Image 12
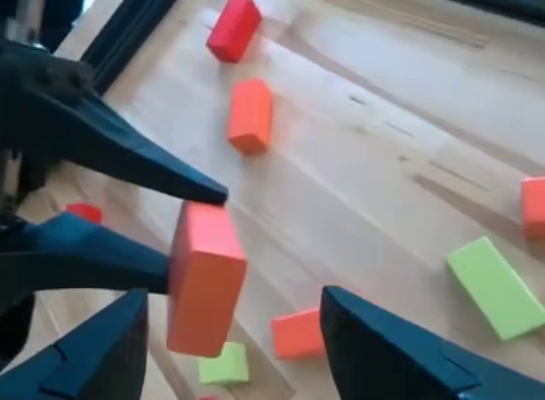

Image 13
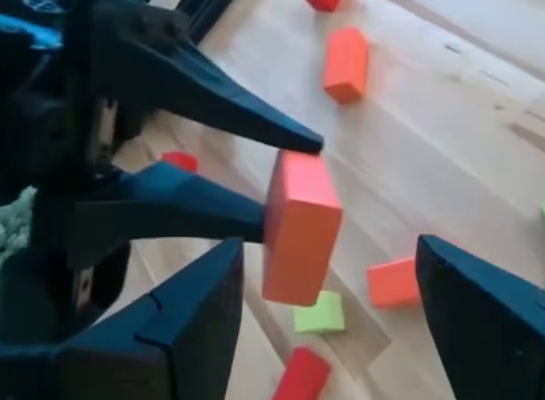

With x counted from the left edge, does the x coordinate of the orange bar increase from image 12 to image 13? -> yes
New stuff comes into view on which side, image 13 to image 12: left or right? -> right
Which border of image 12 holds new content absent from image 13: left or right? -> right
